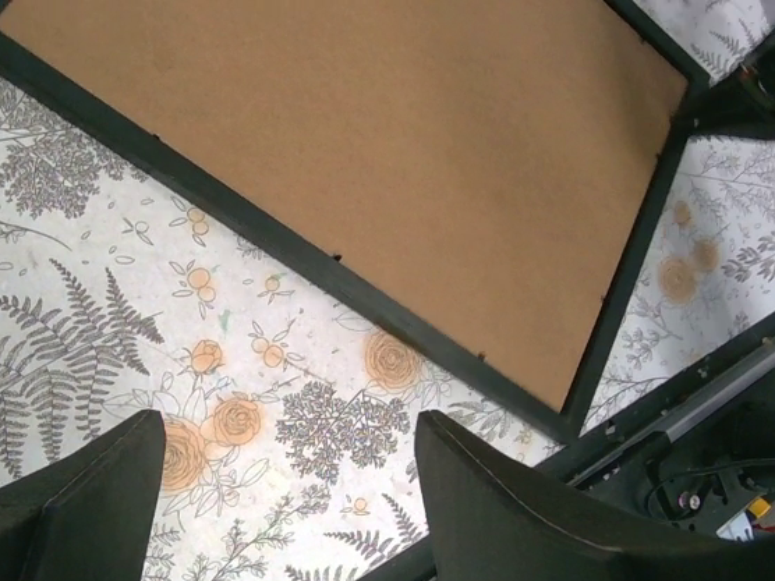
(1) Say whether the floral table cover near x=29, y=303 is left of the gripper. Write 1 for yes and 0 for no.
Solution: 1
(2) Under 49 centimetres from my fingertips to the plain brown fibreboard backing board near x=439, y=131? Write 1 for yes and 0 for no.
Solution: 1
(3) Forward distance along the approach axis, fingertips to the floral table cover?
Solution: 13 centimetres forward.
